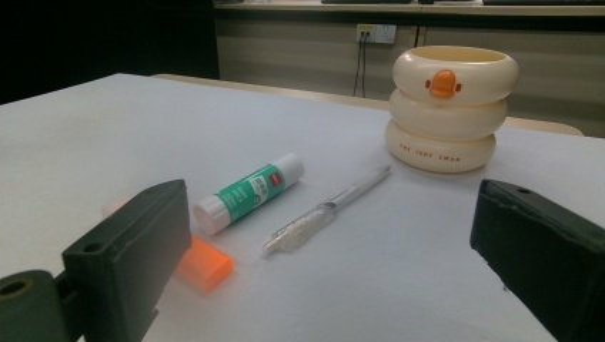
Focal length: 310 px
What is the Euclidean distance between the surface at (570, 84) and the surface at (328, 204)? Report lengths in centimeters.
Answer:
146.8 cm
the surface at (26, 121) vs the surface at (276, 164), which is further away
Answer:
the surface at (26, 121)
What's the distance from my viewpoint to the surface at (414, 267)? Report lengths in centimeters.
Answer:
19.3 cm
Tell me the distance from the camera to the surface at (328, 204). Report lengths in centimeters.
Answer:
23.7 cm
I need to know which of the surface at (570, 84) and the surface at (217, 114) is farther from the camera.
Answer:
the surface at (570, 84)
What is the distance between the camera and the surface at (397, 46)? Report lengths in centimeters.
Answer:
138.1 cm
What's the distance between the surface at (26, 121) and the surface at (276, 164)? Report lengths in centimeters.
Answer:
39.9 cm
